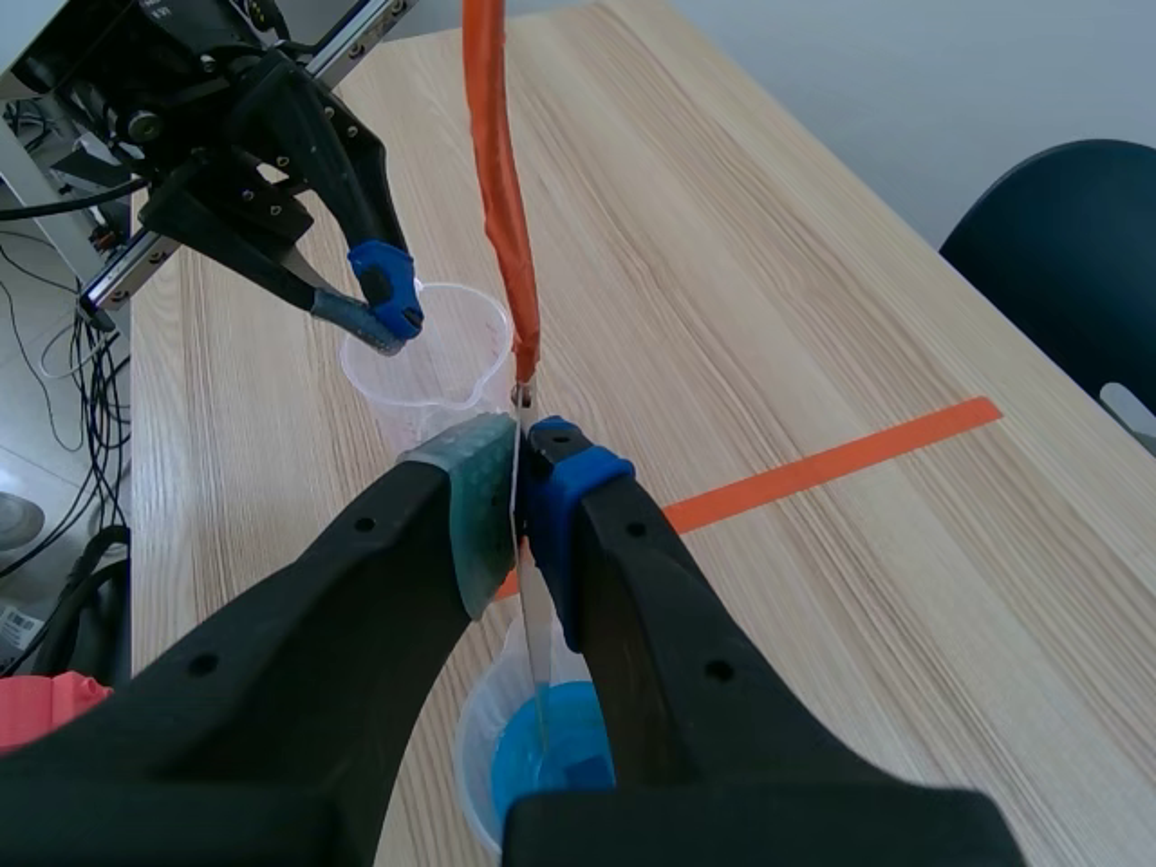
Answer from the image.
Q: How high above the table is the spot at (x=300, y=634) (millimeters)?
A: 304 mm
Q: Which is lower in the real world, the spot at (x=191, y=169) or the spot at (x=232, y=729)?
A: the spot at (x=191, y=169)
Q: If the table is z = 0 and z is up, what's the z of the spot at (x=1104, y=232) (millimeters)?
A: 27 mm
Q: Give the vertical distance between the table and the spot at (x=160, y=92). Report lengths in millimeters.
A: 250 mm
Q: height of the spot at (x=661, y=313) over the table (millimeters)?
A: 0 mm
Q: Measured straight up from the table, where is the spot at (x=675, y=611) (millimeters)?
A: 300 mm
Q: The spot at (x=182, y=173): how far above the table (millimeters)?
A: 229 mm
